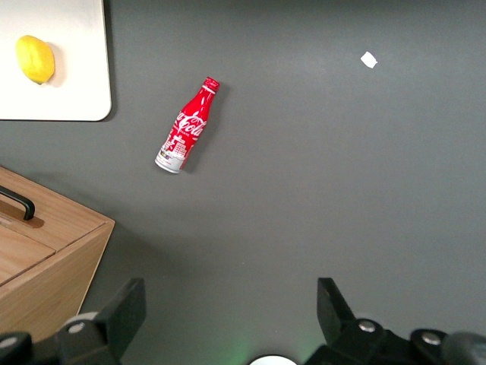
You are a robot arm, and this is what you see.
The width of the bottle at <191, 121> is 4.9 cm.
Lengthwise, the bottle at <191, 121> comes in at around 18.4 cm.
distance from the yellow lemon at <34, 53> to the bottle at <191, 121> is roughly 30.5 cm
